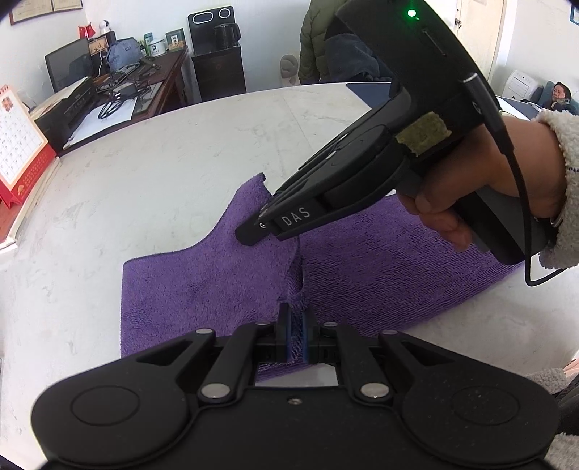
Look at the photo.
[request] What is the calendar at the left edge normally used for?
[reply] It is used for keeping track of dates and planning ahead.
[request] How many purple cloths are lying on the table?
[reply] Just one.
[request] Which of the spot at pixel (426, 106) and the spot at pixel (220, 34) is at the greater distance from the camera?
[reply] the spot at pixel (220, 34)
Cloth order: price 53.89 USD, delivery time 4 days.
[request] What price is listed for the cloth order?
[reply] The listed price is 53.89 USD.
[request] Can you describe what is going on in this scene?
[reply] A black gripper is pinching a purple cloth and lifting part of it off a large white tabletop. On the right, a hand holds another black device labelled DAS near the same cloth. Behind them are a dark desk with assorted items and someone standing in a dark green jacket.
